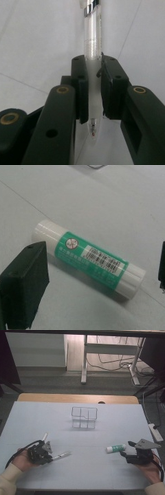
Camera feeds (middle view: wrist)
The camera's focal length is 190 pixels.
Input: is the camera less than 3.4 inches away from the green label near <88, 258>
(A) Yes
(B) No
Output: B
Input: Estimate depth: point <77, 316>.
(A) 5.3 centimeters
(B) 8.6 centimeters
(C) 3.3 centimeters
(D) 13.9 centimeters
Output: D
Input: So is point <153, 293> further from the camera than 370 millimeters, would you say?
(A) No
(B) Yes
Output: A
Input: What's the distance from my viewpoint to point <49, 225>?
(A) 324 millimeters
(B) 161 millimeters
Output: B
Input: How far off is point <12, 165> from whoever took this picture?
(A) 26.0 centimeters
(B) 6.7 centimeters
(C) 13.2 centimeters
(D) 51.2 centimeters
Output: A
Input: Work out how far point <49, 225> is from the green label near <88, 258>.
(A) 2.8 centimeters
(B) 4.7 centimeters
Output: B
